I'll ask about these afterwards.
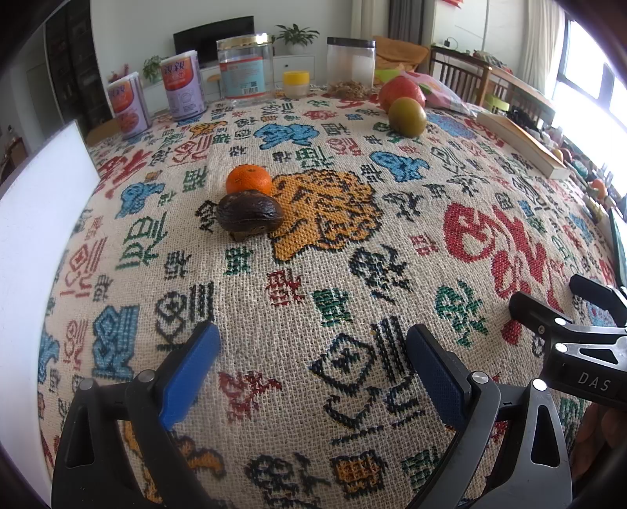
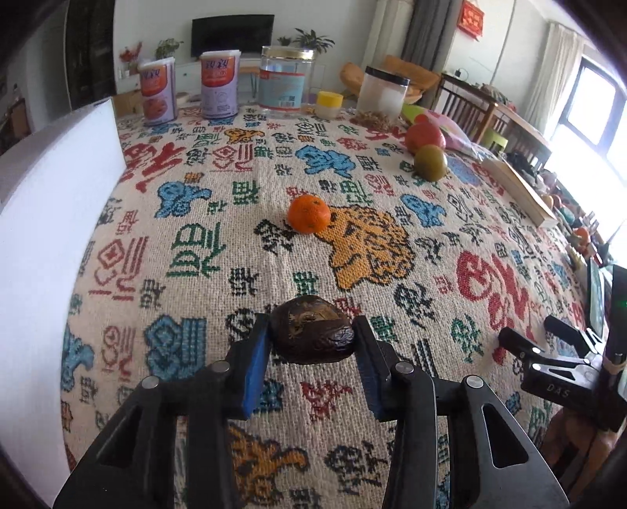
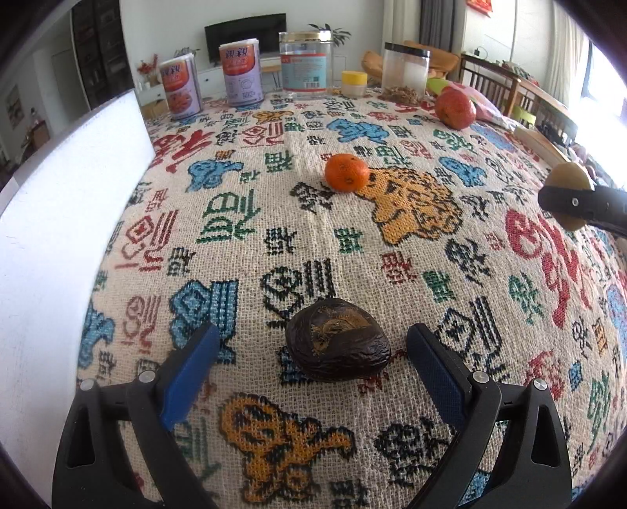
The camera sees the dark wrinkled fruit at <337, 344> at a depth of 84 mm.
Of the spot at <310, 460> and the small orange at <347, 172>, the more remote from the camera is the small orange at <347, 172>.
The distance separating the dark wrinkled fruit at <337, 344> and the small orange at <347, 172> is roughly 124 mm.
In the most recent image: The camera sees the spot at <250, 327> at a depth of 117 mm.
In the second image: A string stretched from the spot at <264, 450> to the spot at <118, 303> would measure 137 mm.
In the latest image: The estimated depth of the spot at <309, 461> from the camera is 77 mm.
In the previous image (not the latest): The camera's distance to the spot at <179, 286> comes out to 150 mm.
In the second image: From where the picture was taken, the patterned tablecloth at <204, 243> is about 176 mm away.
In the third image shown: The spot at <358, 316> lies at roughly 94 mm from the camera.
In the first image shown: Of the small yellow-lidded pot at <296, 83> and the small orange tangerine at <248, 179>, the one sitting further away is the small yellow-lidded pot.
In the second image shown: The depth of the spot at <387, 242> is 205 mm.
